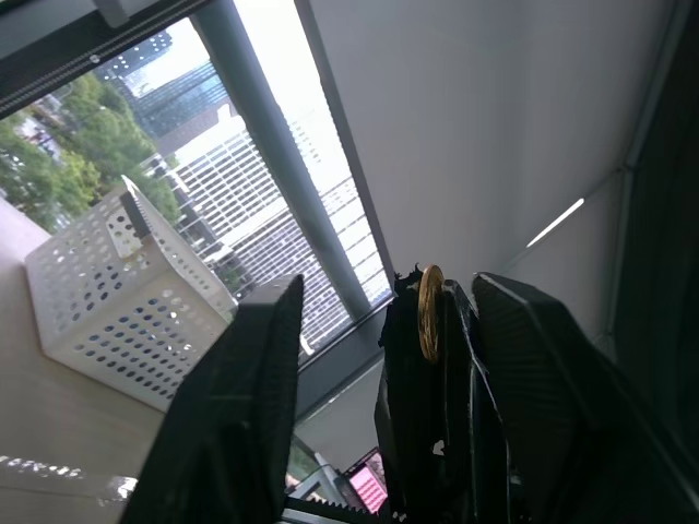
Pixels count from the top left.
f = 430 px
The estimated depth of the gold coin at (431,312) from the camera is 99 mm.
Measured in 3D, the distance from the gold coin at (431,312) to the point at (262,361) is 46 mm.
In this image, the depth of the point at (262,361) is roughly 66 mm.
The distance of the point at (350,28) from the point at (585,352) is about 1011 mm.
